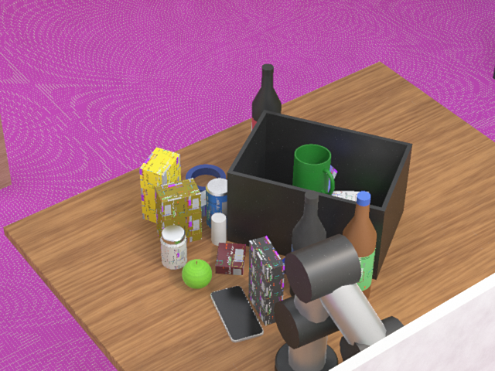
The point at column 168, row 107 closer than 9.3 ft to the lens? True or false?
false
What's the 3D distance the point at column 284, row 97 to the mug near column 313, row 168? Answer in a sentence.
My estimate is 6.0 ft.
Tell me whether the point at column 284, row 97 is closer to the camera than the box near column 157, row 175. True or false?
false
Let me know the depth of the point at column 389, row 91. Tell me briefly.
Looks like 10.8 ft.
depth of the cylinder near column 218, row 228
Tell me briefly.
9.1 ft from the camera.
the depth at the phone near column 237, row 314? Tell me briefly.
Roughly 8.6 ft.
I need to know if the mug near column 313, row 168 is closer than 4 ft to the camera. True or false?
false
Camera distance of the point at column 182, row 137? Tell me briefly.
Maybe 14.0 ft.
